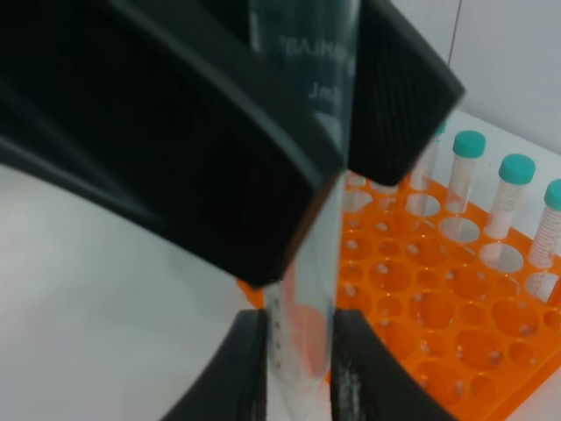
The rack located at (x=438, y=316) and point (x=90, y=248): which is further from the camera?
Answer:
Point (x=90, y=248)
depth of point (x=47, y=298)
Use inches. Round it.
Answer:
Around 17 inches
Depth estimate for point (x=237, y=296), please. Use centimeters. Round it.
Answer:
Around 43 centimeters
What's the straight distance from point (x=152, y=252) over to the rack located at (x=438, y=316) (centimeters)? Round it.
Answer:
Around 25 centimeters
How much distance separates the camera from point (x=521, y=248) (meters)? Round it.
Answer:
Around 0.38 meters
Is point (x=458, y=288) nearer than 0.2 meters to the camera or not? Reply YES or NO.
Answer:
NO
